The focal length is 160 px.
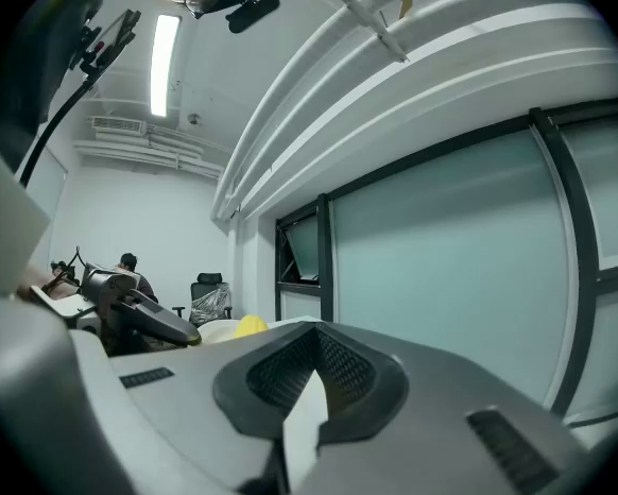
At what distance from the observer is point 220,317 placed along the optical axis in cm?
166.5

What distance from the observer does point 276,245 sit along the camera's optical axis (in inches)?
80.54

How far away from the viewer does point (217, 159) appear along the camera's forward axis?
224.0cm

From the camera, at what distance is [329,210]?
1390mm

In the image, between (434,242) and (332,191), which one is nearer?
(434,242)

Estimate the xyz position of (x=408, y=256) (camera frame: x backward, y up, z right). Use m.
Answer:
(-0.865, -0.056, 0.591)

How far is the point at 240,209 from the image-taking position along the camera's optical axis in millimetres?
2308

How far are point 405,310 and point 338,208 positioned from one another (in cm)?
93.6

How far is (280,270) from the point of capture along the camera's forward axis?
1979 mm

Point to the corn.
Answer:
[251, 323]

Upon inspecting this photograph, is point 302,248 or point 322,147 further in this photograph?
point 302,248

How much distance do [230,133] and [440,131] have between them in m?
2.447

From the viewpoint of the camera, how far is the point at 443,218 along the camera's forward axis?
708 mm

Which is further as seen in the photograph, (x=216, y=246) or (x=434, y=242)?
(x=216, y=246)

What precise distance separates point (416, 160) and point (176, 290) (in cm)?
308.2

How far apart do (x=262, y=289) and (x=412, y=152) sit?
75.83 inches

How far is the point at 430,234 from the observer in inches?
30.16

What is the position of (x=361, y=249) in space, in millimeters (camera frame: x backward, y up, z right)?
(-1139, -12, 384)
